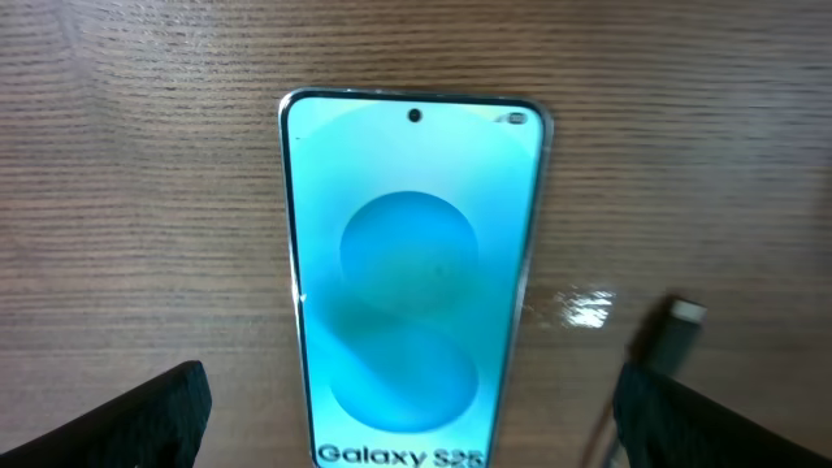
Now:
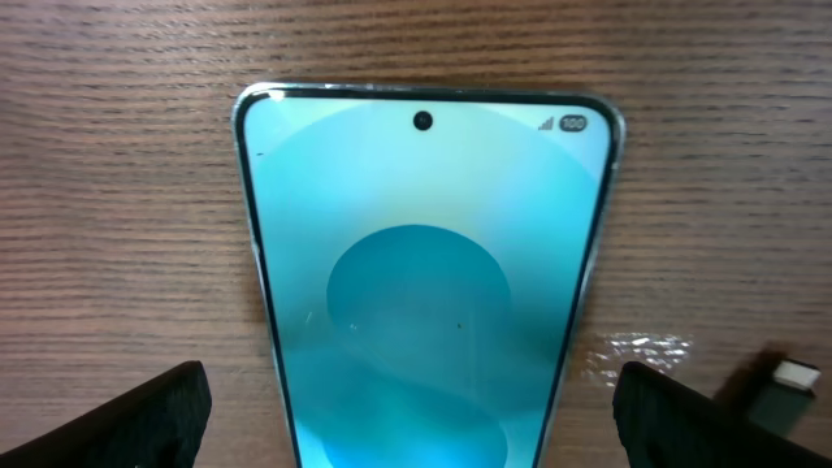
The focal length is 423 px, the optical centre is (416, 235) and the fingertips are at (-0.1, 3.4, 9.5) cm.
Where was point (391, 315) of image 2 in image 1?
[387, 263]
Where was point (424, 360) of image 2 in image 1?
[412, 302]
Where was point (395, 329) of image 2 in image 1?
[392, 275]
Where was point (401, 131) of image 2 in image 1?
[399, 123]
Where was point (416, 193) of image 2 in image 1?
[409, 167]
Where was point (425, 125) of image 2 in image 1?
[416, 118]
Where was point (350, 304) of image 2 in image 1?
[356, 255]
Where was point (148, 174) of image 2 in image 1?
[205, 155]
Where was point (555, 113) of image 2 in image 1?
[505, 111]
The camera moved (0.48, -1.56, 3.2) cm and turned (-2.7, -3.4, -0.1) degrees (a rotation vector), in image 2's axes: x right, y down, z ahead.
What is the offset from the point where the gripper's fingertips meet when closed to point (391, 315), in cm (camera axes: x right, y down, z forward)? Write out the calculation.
In image 1: (387, 263)
Lens distortion: small
Without the rotation = (387, 263) rotated by (2.7, 3.4, 0.1) degrees = (412, 243)
Parallax in y = 243 - 315 = -72 px
Pixels from centre = 243 - 235 = 8 px
Depth = (focal length · move down - pixels from centre · move ahead) / parallax = (423 · (-1.56) - 8 · 3.2) / (-72) = (-659.88 - 25.6) / (-72) = -685.48 / (-72) = 9.5 cm
Right of the camera = (x - centre x) · depth / focal length = (391 - 416) · 9.5 / 423 = -0.6 cm
Down from the camera = (y - centre y) · depth / focal length = (315 - 235) · 9.5 / 423 = 1.8 cm
Offset = (right, down, depth) - fingertips = (-0.6, 1.8, 9.5) - (-0.1, 3.4, 9.5) = (-0.5, -1.6, 0.0) cm
Is that point where the fingertips would close? maybe
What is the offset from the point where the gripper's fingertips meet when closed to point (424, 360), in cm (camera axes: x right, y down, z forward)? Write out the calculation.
In image 1: (412, 302)
Lens distortion: small
Without the rotation = (412, 302) rotated by (2.7, 3.4, 0.1) degrees = (437, 282)
Parallax in y = 282 - 360 = -78 px
Pixels from centre = 282 - 235 = 47 px
Depth = (focal length · move down - pixels from centre · move ahead) / parallax = (423 · (-1.56) - 47 · 3.2) / (-78) = (-659.88 - 150.4) / (-78) = -810.28 / (-78) = 10.4 cm
Right of the camera = (x - centre x) · depth / focal length = (424 - 416) · 10.4 / 423 = 0.2 cm
Down from the camera = (y - centre y) · depth / focal length = (360 - 235) · 10.4 / 423 = 3.1 cm
Offset = (right, down, depth) - fingertips = (0.2, 3.1, 10.4) - (-0.1, 3.4, 9.5) = (0.3, -0.3, 0.9) cm
Is that point where the fingertips would close? maybe
